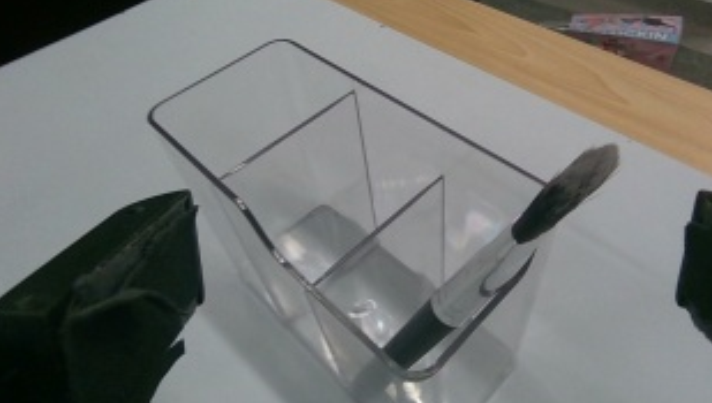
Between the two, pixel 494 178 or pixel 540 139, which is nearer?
pixel 494 178

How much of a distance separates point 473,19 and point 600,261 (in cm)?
25.7

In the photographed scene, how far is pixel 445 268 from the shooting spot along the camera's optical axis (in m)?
0.198

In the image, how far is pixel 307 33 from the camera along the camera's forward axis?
384mm

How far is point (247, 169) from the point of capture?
0.532ft

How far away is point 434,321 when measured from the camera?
143 mm

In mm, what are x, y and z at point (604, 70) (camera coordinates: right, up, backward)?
(178, 94, -344)

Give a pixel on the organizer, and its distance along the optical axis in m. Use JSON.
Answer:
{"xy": [365, 245], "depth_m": 0.152}

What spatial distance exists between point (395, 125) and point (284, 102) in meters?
0.059

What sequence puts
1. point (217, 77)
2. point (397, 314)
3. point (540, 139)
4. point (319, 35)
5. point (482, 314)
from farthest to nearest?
point (319, 35), point (540, 139), point (397, 314), point (217, 77), point (482, 314)

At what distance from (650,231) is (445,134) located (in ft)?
0.472

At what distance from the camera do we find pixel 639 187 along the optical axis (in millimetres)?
248

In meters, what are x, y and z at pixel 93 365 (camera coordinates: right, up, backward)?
(-0.033, -0.020, -0.065)

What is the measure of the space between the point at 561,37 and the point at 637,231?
204mm

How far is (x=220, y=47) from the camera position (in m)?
0.386

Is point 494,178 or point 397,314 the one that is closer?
point 494,178

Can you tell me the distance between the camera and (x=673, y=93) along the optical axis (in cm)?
31.9

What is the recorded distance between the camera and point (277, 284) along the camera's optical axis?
175 millimetres
